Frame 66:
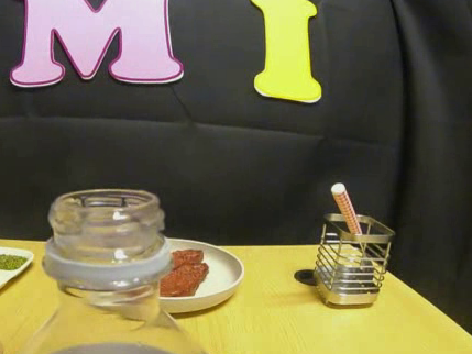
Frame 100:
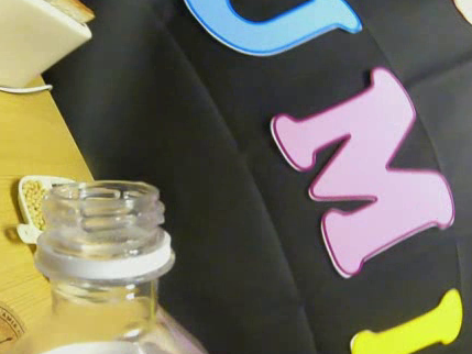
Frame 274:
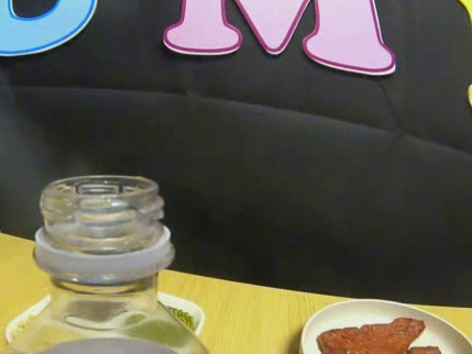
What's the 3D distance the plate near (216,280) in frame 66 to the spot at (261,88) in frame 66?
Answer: 0.466 meters
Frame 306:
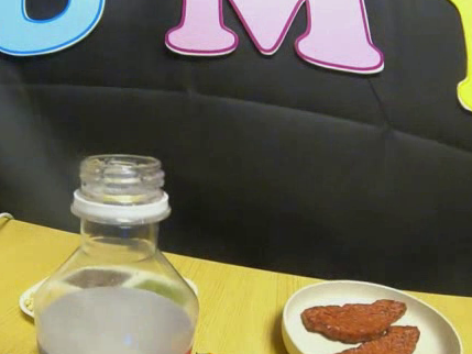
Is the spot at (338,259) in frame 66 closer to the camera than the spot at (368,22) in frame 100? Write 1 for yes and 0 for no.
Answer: 1
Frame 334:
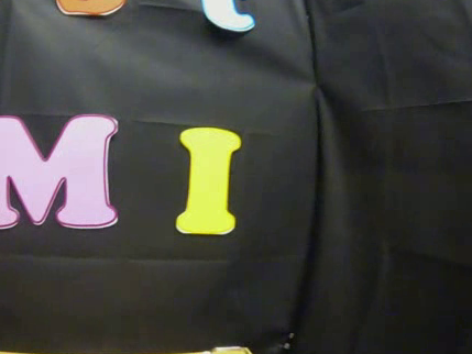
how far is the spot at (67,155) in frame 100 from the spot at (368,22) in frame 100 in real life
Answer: 0.656 meters
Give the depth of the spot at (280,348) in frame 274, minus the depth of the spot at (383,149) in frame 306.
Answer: -0.242 meters
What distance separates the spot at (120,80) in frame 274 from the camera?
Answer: 0.499 meters
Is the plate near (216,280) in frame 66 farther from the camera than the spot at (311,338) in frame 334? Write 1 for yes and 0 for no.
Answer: 0
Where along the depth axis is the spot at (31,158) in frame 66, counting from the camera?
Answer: 0.607 meters
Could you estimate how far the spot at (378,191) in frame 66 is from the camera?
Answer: 0.814 meters
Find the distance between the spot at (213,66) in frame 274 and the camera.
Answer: 0.494 meters
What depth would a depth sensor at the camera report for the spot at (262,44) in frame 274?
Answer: 0.488 meters
